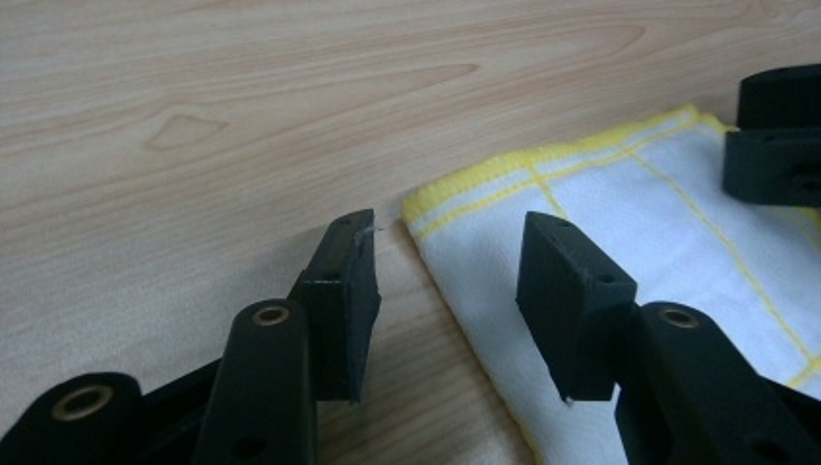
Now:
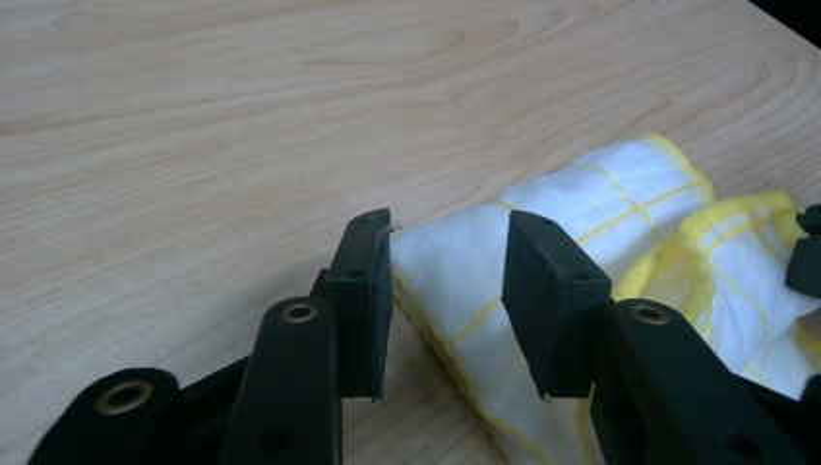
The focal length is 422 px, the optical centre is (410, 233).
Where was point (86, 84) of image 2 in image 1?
[195, 271]
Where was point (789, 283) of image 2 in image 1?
moved
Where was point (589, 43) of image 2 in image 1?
out of view
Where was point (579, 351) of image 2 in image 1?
on the gripper
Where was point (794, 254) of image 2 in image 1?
moved
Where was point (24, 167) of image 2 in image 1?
out of view
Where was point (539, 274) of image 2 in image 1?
on the gripper
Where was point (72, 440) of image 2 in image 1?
on the gripper
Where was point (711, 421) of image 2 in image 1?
on the gripper
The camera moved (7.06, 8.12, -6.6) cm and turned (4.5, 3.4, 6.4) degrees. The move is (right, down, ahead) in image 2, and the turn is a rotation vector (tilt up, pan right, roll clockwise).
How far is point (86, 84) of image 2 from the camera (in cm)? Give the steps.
Match in image 1: (195, 271)
Lens distortion: small
With the camera's turn undone = (195, 271) rotated by (-4.5, -3.4, -6.4) degrees = (167, 333)
Parallax in y = 333 − 84 = 249 px
Pixels from centre = 333 − 233 = 100 px
Depth = (focal length × move down − pixels from centre × move ahead) ÷ parallax = (422 × 8.12 − 100 × (-6.6)) ÷ 249 = (3426.64 − (-660)) ÷ 249 = 4086.64 ÷ 249 = 16.4 cm
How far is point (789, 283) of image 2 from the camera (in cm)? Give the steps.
Match in image 1: it moved, so can't triangulate
Depth by eye ≈ 12.9 cm
